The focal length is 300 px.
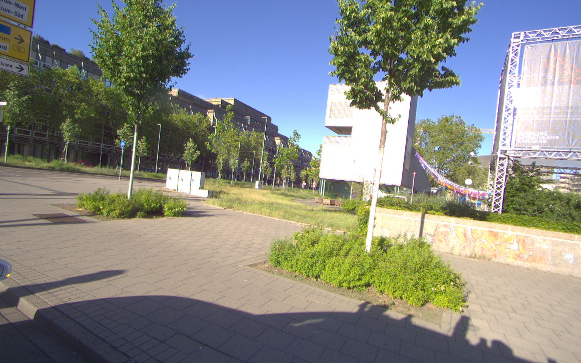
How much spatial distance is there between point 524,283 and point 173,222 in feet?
25.7

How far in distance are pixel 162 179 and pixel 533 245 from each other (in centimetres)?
3822

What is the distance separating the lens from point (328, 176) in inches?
1395

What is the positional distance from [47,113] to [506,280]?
203ft

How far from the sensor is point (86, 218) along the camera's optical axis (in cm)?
705

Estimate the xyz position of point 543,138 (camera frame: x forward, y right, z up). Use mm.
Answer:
(12247, 10344, 2002)

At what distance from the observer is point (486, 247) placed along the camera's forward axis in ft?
24.8

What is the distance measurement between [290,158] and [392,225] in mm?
28956

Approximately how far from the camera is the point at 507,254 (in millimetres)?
7337

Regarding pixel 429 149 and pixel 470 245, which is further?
pixel 429 149

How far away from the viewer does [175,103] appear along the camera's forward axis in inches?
366

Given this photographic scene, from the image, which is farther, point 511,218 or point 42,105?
point 42,105

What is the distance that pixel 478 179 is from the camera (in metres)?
66.1

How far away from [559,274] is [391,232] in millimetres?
3810

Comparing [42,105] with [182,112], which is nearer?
[42,105]

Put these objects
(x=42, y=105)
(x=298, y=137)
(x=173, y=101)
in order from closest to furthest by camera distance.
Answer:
1. (x=173, y=101)
2. (x=298, y=137)
3. (x=42, y=105)

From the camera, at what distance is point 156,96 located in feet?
29.0

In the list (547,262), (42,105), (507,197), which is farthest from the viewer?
(42,105)

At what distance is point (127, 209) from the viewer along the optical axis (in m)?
7.61

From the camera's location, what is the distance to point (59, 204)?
8.76 m

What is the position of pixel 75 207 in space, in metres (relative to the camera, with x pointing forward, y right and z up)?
(8.73, -6.33, -0.50)

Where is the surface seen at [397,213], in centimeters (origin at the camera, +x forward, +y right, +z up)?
(866, 307, -66)

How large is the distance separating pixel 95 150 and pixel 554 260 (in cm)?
7542
